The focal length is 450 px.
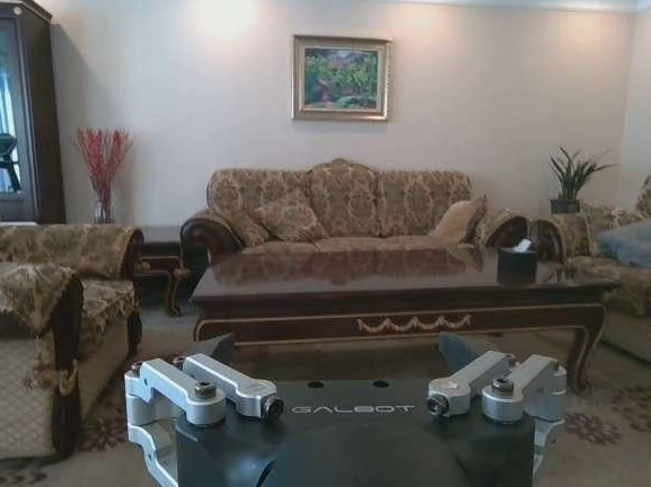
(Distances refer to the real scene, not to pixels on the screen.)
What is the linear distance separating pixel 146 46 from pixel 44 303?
2606 mm

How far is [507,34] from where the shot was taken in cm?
358.3

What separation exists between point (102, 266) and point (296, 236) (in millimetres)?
1288

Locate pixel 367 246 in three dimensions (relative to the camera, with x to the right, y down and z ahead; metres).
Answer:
(0.275, 0.019, 2.978)

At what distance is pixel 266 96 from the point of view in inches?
132.62

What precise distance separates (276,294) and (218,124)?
217.9 cm

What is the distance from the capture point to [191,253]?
2685 mm

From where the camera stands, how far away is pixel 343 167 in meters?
3.36

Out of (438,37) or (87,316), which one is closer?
(87,316)

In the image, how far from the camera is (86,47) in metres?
3.12

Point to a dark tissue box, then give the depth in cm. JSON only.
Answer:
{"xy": [517, 263], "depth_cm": 188.9}

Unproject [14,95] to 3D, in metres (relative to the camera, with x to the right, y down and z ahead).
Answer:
(-1.986, -0.946, 2.753)

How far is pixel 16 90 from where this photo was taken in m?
2.75

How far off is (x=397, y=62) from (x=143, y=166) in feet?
6.94

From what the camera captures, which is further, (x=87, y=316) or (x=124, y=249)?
(x=124, y=249)

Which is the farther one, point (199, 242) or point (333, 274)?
point (199, 242)

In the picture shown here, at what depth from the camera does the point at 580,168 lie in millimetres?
3501

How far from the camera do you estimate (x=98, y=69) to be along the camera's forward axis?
10.341 feet
